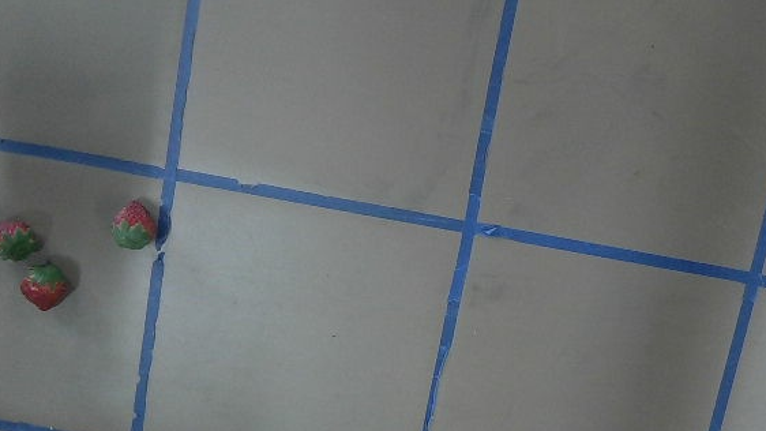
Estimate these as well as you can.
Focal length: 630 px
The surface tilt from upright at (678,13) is 90 degrees.
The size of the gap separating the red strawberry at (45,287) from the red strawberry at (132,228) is 6.0 centimetres.
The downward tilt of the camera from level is 84 degrees.
